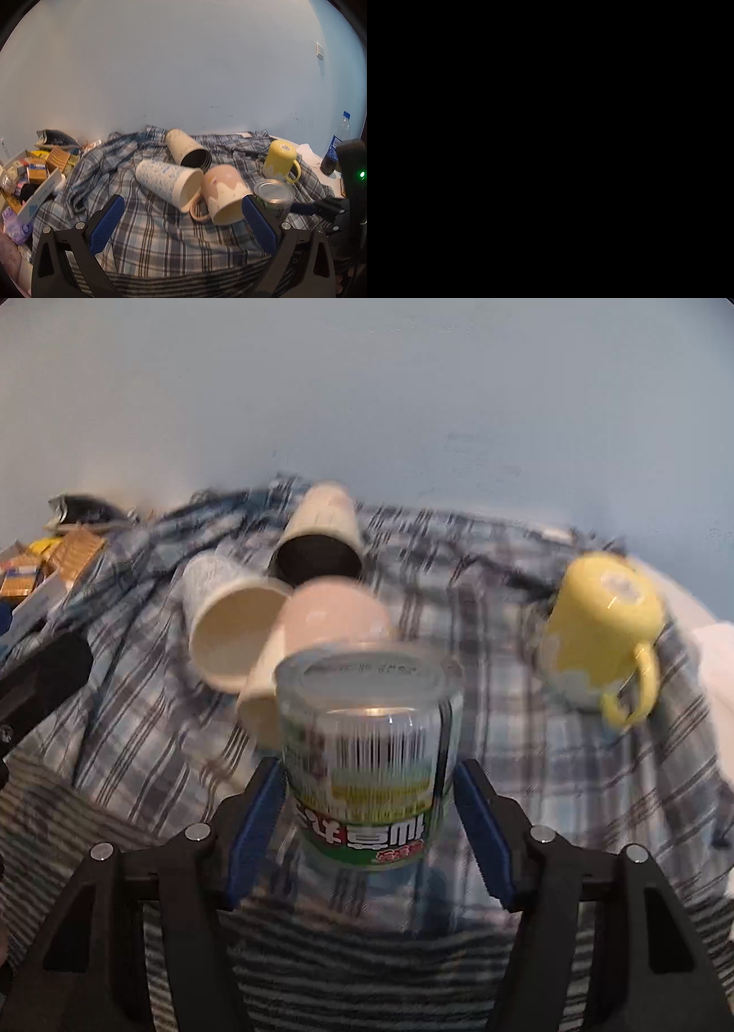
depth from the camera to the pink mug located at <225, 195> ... 207 mm
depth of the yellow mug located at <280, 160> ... 284 mm
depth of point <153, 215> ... 237 mm
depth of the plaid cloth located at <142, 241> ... 211 mm
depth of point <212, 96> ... 475 mm
